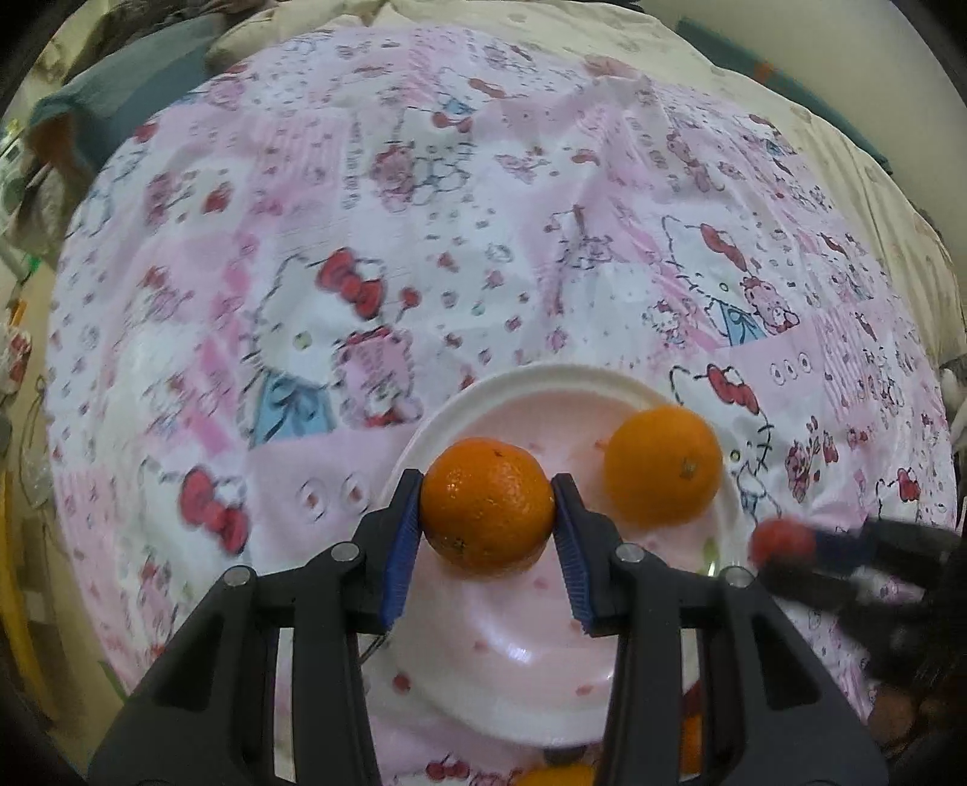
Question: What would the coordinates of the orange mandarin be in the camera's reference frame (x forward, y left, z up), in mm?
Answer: [99, 1, -26]

